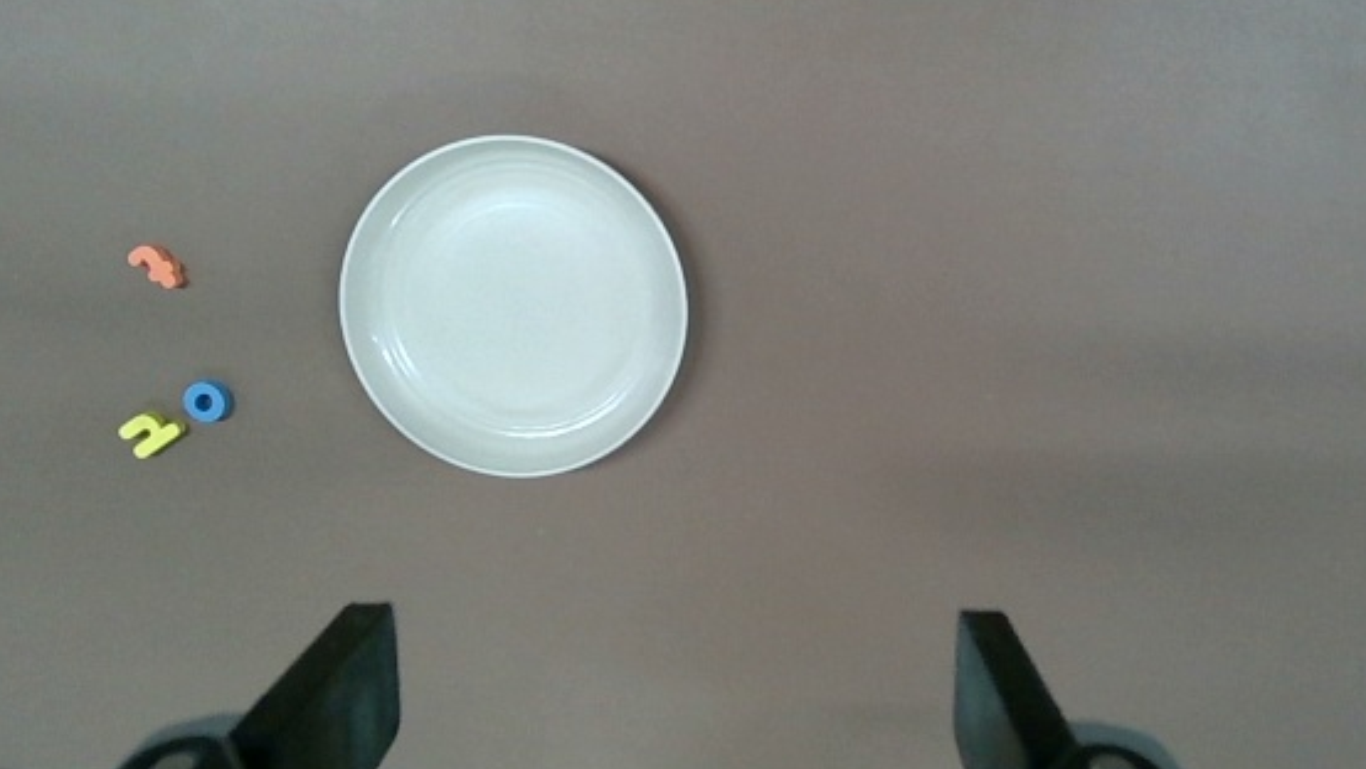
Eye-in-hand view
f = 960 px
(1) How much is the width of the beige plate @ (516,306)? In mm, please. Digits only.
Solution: 201
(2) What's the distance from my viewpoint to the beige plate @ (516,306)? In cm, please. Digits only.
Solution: 56.3
